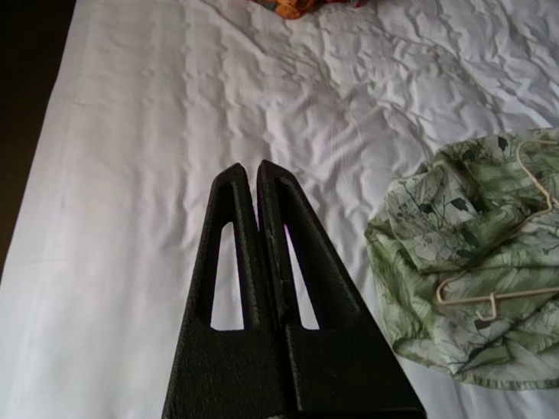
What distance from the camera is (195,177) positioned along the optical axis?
2.294 ft

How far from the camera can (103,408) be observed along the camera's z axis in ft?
1.664

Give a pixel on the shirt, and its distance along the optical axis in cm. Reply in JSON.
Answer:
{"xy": [483, 226], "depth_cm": 66.4}

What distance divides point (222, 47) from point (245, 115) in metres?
0.167

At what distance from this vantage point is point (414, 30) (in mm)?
958

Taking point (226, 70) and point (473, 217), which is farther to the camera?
point (226, 70)

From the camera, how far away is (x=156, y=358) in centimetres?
54.7

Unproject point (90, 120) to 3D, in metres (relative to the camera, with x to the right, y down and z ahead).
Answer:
(-0.296, -0.139, 0.732)

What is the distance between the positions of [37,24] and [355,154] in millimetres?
1525

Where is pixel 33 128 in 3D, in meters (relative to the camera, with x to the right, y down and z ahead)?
(-0.777, -0.257, 1.449)

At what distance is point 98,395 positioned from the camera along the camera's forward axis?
20.23 inches

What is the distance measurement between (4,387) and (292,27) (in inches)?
29.80

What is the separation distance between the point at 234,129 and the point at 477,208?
1.177 ft

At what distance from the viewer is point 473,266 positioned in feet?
2.127

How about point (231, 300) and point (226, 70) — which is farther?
point (226, 70)

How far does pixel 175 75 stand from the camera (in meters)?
0.810

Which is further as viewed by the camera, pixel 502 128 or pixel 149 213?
pixel 502 128

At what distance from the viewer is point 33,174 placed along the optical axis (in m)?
0.670
